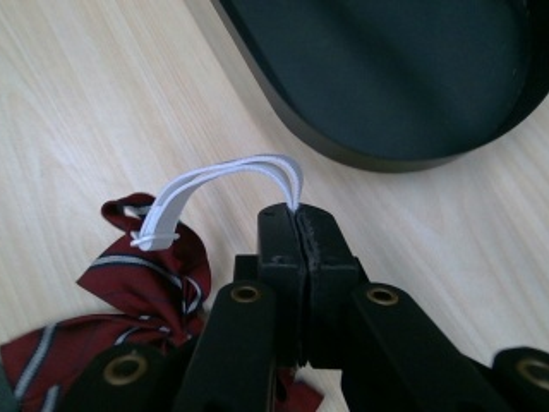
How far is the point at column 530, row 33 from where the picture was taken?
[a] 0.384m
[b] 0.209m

[b]

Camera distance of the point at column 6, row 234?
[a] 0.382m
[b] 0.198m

[b]

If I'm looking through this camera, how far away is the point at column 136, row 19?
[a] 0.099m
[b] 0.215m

[b]

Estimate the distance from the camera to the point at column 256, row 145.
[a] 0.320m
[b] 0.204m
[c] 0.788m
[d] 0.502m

[b]

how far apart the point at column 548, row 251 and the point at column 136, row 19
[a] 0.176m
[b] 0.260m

[b]

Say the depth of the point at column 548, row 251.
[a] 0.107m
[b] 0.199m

[b]

